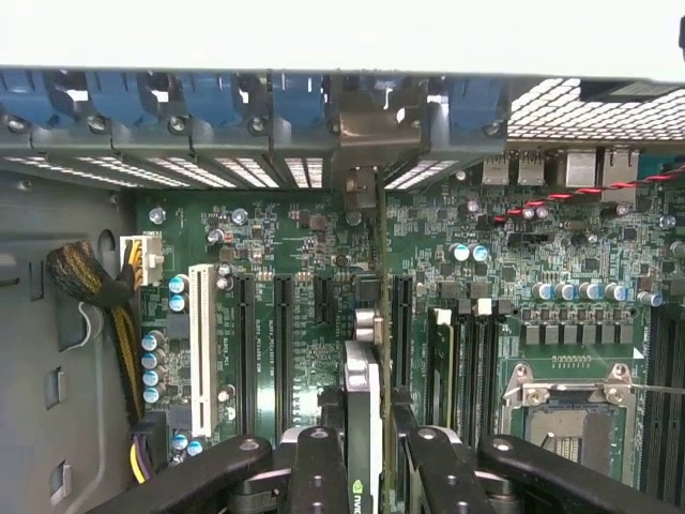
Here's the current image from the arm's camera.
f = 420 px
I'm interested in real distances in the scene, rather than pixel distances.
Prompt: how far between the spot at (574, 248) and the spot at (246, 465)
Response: around 0.204 meters

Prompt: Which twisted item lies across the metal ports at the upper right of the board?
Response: A red and black wire

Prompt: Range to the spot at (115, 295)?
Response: around 0.161 meters

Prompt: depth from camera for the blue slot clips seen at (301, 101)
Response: around 0.098 meters

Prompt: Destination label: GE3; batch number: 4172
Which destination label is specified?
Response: GE3

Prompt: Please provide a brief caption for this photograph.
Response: Robotic gripper inside a computer case

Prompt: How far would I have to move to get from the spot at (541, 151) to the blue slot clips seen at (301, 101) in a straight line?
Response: around 0.147 meters

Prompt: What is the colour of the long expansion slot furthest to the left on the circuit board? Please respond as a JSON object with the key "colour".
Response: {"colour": "white"}

